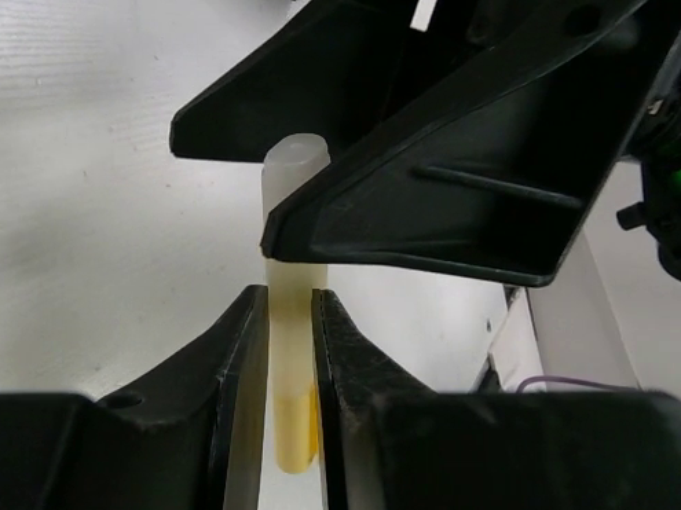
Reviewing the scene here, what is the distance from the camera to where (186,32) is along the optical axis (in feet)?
0.90

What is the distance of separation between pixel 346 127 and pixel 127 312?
12.8cm

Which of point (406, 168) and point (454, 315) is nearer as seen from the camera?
point (406, 168)

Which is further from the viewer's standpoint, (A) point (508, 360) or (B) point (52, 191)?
(A) point (508, 360)

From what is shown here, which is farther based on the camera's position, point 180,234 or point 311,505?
point 311,505

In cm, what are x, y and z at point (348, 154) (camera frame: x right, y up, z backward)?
(0.2, 2.1, -11.4)

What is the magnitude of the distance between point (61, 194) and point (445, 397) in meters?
0.21

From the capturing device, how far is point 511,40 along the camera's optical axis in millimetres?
118

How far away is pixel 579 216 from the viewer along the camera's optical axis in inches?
5.43

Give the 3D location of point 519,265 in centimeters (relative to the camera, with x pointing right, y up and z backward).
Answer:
(4.7, -0.3, -14.4)

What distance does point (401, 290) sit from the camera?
1.522 ft

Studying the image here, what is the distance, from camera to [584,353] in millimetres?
792

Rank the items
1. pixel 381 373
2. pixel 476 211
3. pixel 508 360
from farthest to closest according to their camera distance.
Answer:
pixel 508 360 → pixel 476 211 → pixel 381 373

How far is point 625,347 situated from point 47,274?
2.501 feet

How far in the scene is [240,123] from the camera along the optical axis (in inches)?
6.07

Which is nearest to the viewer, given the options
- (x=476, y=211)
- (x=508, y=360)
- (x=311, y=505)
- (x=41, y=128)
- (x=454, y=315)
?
(x=476, y=211)

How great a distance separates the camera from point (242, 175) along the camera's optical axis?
0.30 meters

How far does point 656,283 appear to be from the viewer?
2.330 ft

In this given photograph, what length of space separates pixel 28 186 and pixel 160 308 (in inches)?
3.12

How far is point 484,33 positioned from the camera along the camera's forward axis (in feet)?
0.52

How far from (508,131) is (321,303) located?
6.1 cm

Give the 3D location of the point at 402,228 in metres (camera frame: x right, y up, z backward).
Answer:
(0.014, 0.006, -0.128)

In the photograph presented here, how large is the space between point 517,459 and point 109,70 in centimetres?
24.9
